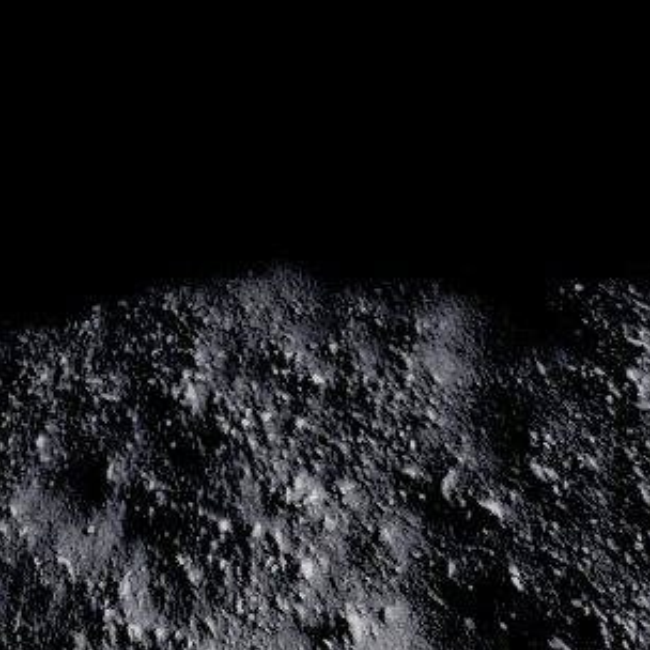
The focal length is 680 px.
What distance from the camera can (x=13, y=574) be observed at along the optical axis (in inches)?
153

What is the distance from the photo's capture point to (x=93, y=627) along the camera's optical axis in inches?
144

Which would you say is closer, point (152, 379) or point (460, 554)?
point (460, 554)

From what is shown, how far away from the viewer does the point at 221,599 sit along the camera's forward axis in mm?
3697

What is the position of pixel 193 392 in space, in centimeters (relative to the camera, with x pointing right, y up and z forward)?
(-93, -46, 461)

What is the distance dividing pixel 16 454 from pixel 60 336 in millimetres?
1096

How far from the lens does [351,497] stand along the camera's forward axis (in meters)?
4.02

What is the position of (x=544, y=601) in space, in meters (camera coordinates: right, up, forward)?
(1.03, -1.35, 3.58)

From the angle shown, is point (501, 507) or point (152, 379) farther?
point (152, 379)

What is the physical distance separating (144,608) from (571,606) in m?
2.17

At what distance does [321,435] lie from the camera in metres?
4.30

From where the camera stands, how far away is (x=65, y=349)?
16.9ft

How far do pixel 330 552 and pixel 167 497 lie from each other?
104cm

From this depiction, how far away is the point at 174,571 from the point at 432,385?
1925 mm

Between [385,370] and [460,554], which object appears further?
[385,370]

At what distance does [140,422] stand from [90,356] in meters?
0.87

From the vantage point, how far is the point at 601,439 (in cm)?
409

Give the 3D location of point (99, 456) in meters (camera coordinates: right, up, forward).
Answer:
(-1.50, -0.86, 4.37)

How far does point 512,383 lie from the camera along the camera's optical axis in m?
4.40

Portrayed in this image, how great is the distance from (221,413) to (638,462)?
2.41m

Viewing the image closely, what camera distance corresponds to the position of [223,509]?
403 centimetres
